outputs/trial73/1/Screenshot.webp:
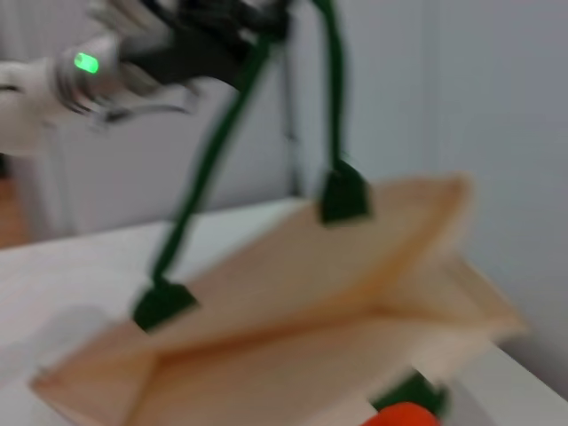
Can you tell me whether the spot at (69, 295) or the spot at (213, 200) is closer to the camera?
spot at (69, 295)
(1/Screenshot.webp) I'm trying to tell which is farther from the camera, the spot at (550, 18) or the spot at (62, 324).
spot at (62, 324)
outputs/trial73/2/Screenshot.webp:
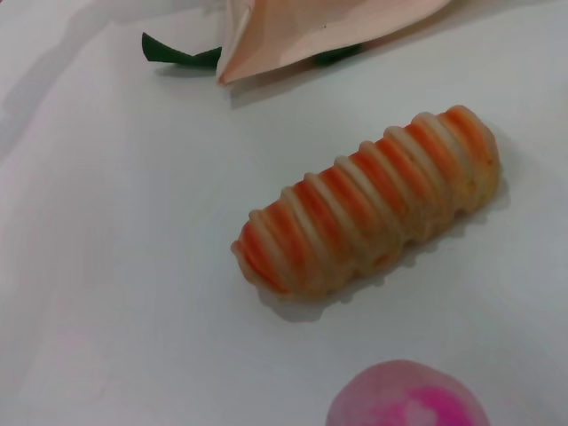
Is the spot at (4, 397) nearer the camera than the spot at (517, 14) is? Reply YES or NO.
YES
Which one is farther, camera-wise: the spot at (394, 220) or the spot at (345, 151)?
spot at (345, 151)
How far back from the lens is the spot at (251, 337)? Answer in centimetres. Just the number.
26.9
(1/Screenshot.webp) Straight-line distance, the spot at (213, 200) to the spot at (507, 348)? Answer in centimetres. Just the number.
56.4
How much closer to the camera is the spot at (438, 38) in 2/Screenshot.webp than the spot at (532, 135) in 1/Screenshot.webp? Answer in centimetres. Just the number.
14.4
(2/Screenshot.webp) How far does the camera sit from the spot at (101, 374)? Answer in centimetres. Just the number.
28.8
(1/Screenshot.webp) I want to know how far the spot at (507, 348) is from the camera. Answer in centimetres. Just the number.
55.7
